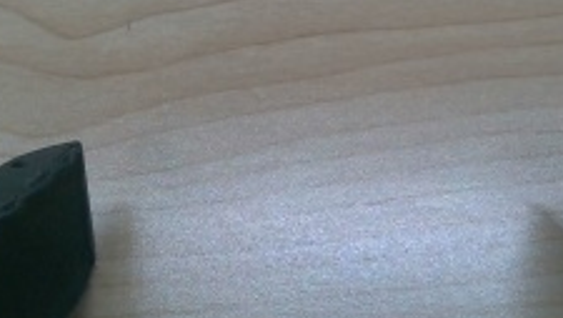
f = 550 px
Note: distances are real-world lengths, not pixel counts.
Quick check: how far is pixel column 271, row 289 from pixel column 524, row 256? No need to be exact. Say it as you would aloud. Forty-eight millimetres
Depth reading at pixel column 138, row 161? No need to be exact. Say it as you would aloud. One hundred eleven millimetres
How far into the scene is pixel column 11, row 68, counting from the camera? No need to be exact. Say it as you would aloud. One hundred nineteen millimetres
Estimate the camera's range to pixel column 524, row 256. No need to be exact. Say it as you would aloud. One hundred two millimetres
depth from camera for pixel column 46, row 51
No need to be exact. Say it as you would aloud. One hundred twenty-one millimetres
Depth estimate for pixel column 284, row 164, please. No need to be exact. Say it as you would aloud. One hundred eleven millimetres
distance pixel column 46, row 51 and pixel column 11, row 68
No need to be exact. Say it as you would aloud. Eight millimetres
